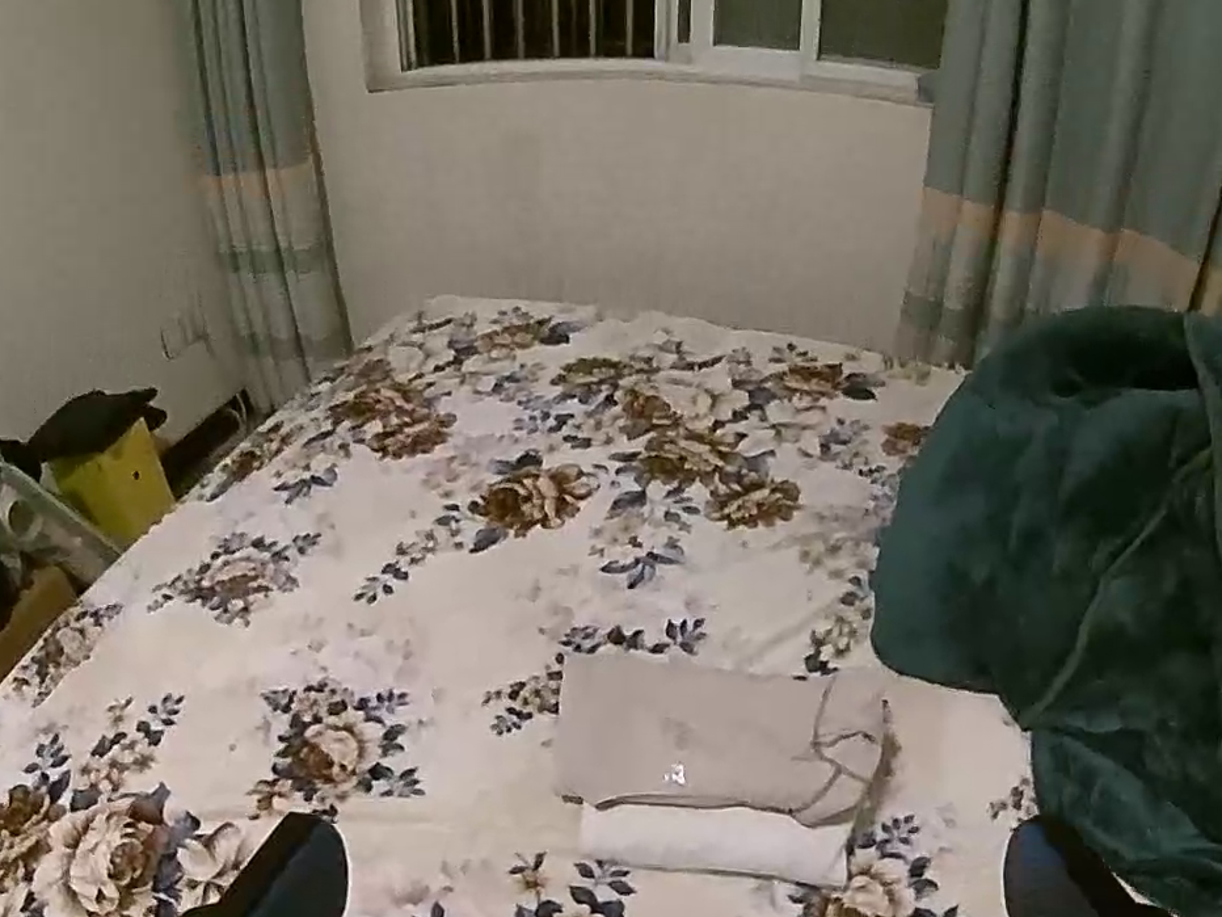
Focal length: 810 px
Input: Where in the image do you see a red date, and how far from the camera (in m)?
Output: I'd need a view that shows the red date, and this one doesn't.
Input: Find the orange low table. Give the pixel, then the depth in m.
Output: The camera can't see the orange low table from here.
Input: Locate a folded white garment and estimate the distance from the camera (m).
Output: (711, 846), 0.664 metres
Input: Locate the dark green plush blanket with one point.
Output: (1204, 594)
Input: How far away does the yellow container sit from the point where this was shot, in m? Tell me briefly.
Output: 1.488 metres, roughly.
